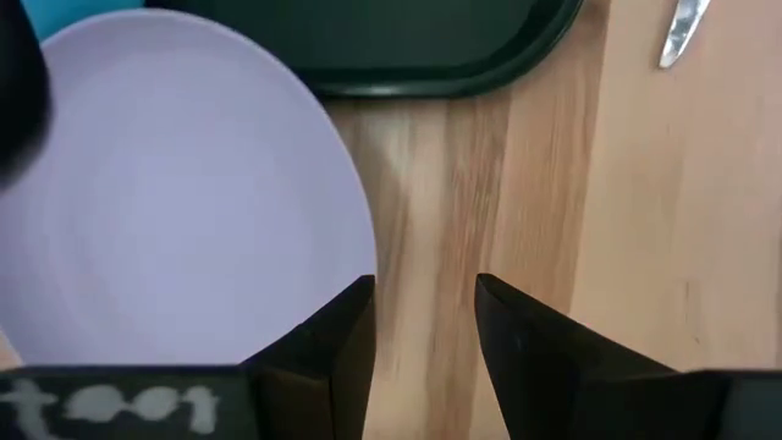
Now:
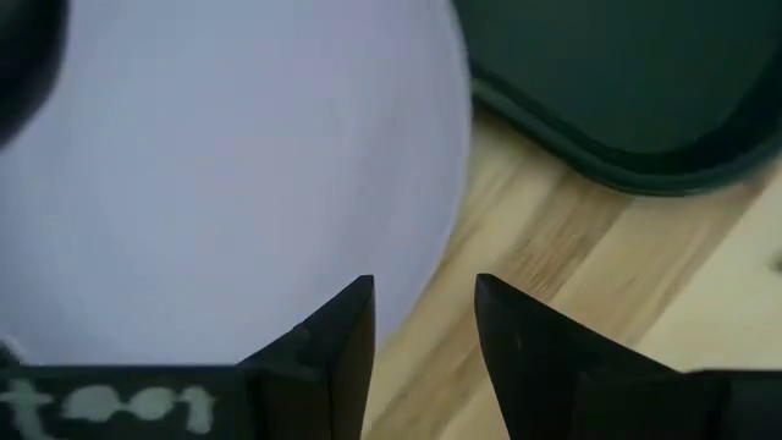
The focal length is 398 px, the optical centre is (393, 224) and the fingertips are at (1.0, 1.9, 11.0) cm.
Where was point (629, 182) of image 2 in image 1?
[497, 79]
